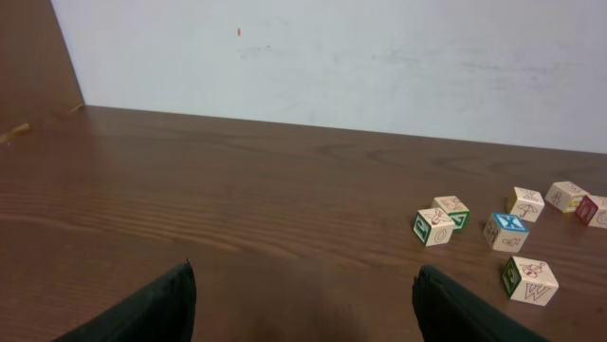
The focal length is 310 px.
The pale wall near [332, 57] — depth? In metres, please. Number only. 0.544
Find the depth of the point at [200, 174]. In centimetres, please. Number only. 44.3
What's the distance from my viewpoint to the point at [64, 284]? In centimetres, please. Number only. 27.6
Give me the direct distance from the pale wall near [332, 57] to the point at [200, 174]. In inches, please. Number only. 11.9
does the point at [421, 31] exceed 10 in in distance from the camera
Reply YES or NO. YES.
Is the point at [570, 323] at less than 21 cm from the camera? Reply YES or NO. NO.
